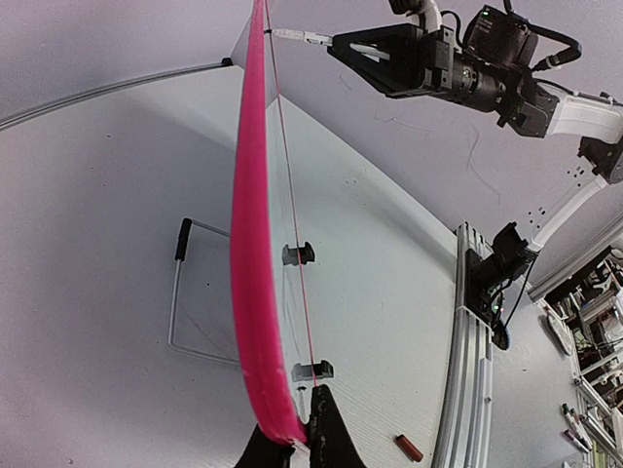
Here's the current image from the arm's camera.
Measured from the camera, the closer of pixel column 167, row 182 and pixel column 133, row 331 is pixel column 133, row 331.
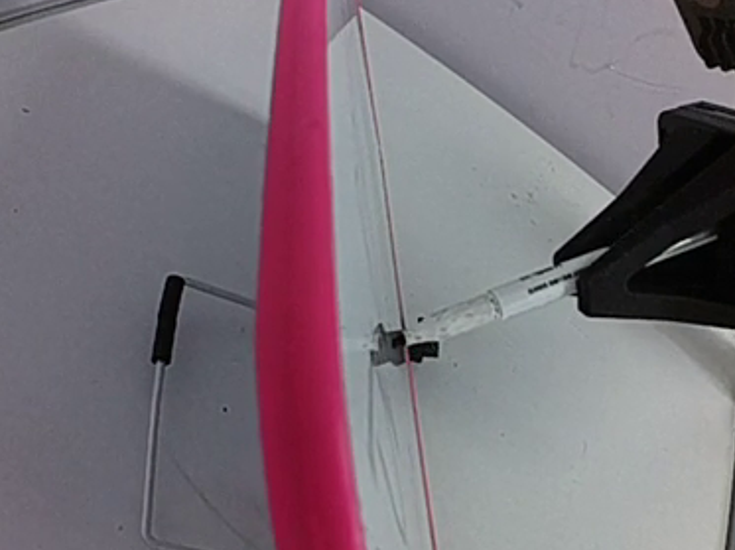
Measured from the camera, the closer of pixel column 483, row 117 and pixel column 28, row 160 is pixel column 28, row 160.
